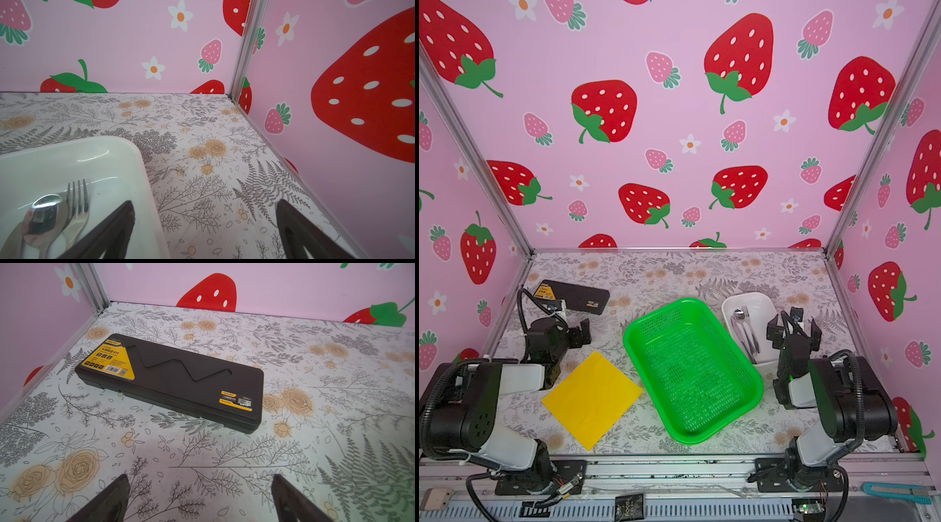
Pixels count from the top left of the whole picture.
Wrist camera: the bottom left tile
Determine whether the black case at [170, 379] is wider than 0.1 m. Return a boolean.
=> false
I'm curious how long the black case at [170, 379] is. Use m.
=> 0.243
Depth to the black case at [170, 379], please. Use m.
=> 0.186
